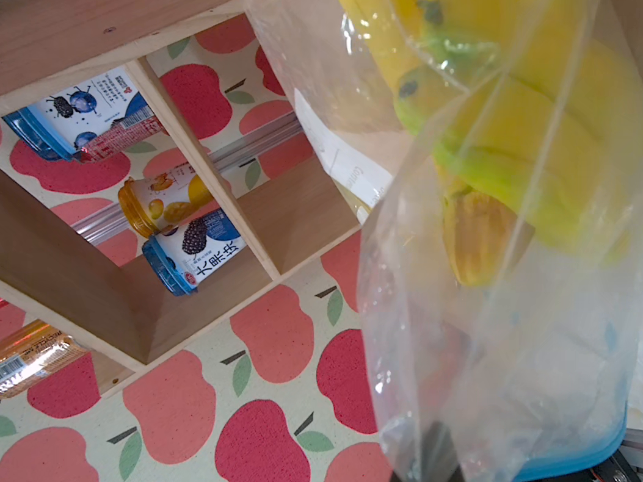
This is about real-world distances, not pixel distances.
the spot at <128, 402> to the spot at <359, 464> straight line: 43.3 centimeters
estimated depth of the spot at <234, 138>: 96.1 centimeters
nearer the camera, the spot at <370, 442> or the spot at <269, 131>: the spot at <370, 442>
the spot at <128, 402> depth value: 86.5 centimeters
